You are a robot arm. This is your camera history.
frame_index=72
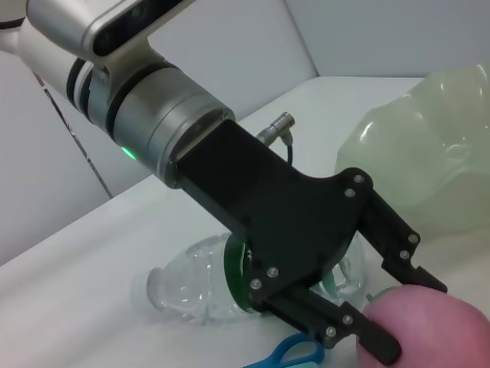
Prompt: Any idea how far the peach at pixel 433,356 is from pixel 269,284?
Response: About 7.8cm.

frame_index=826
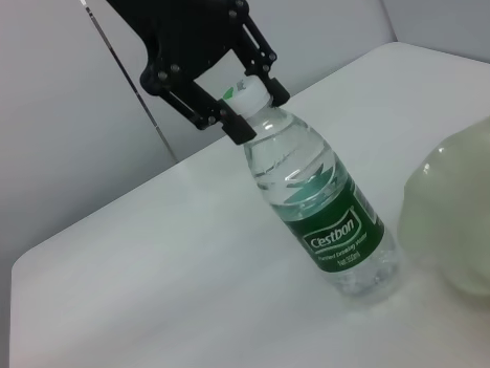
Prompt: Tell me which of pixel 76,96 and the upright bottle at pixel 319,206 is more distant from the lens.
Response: Pixel 76,96.

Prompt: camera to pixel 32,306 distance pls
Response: About 70.0cm.

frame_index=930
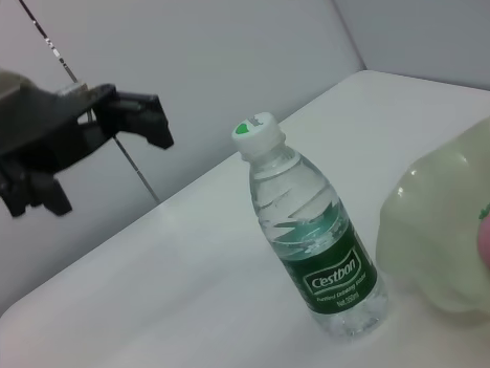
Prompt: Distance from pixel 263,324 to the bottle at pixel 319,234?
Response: About 14.5cm.

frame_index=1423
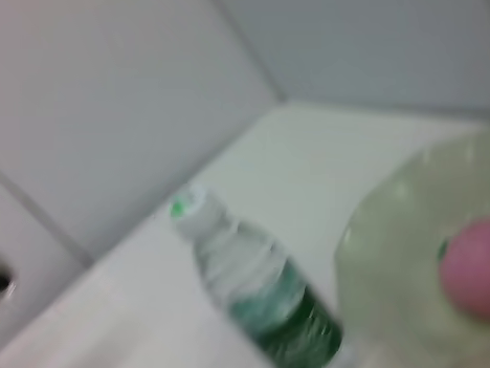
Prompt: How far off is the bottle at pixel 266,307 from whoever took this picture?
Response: About 39.9cm.

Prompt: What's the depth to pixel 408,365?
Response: About 43.1cm.

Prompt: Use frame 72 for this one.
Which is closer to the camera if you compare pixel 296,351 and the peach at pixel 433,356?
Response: The peach at pixel 433,356.

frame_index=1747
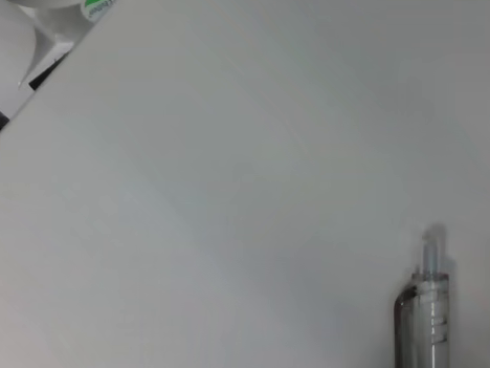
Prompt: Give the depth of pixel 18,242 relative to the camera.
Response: About 20.6cm.

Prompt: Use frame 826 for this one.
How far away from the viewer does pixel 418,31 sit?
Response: About 82.2cm.

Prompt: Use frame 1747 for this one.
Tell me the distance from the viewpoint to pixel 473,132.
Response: About 19.7cm.

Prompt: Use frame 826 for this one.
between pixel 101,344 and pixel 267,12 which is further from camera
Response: Pixel 267,12.

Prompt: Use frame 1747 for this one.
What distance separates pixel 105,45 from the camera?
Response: About 20.8cm.

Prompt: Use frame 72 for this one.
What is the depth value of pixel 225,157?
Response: About 33.2cm.

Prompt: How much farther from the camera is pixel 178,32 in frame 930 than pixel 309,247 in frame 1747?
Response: 63.1cm.

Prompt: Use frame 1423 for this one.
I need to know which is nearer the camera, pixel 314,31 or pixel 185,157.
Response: Pixel 314,31.

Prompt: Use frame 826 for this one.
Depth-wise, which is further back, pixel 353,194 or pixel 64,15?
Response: Pixel 64,15.

